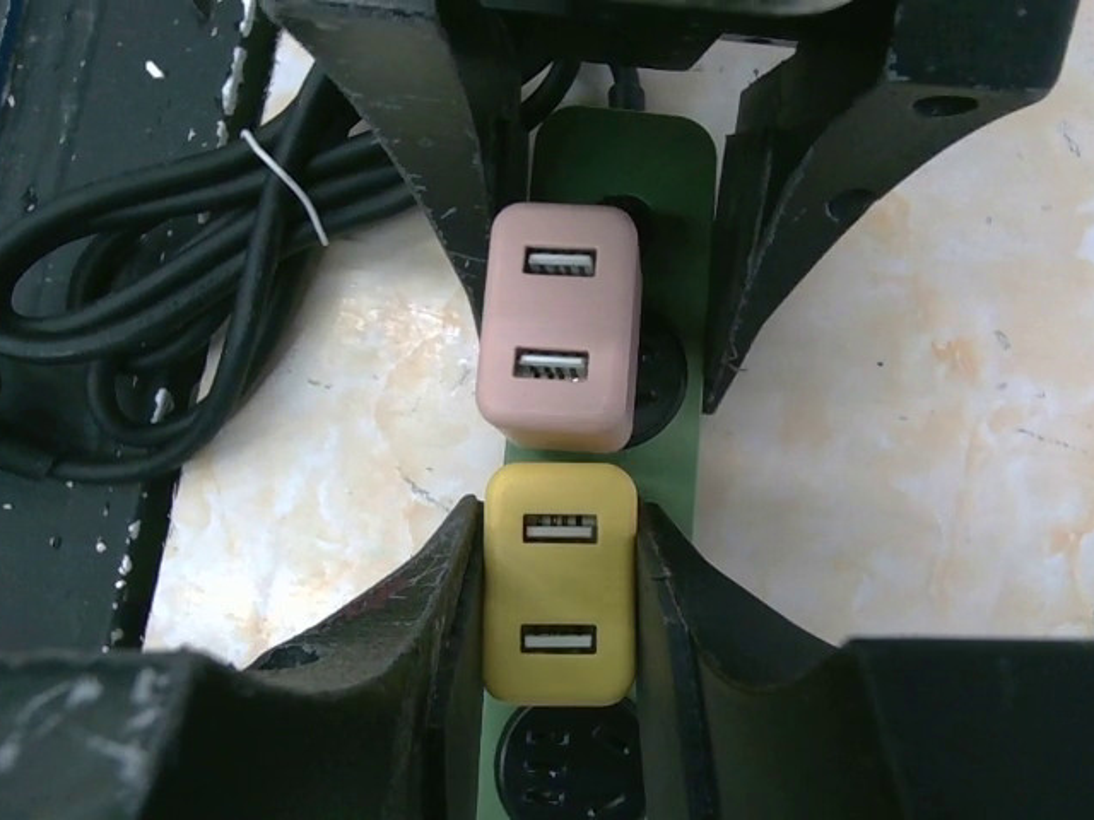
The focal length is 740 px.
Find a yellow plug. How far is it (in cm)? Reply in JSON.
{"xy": [561, 508], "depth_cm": 12.3}
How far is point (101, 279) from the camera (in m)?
0.198
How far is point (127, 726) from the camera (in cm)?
3.2
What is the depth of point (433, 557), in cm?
11.0
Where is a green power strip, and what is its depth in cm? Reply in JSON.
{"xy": [612, 154], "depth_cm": 17.7}
